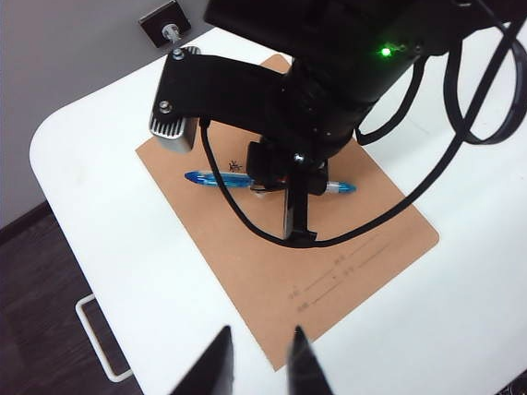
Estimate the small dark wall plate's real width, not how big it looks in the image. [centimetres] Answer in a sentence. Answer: The physical width of the small dark wall plate comes out to 8.9 centimetres.
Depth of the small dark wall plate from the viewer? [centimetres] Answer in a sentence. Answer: The image puts the small dark wall plate at a depth of 87.9 centimetres.
